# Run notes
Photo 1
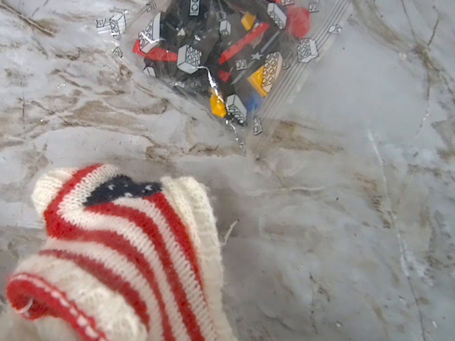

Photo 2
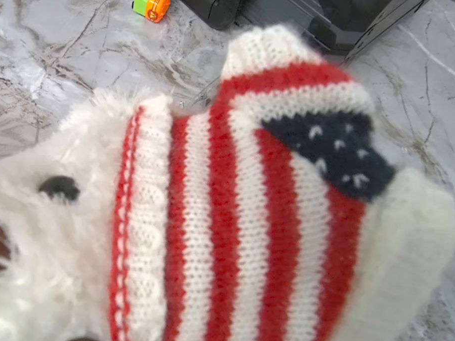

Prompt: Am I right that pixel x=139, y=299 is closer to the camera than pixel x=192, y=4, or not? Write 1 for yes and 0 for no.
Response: 1

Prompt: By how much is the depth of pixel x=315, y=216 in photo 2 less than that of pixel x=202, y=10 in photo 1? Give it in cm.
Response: 10.9 cm

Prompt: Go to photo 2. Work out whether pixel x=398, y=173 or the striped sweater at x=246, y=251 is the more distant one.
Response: pixel x=398, y=173

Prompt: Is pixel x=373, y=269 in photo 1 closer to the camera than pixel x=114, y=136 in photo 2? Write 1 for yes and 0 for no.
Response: 0

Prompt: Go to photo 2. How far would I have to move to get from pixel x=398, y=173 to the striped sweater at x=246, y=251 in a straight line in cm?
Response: 5.4 cm

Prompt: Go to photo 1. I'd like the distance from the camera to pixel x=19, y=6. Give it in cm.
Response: 22.7 cm

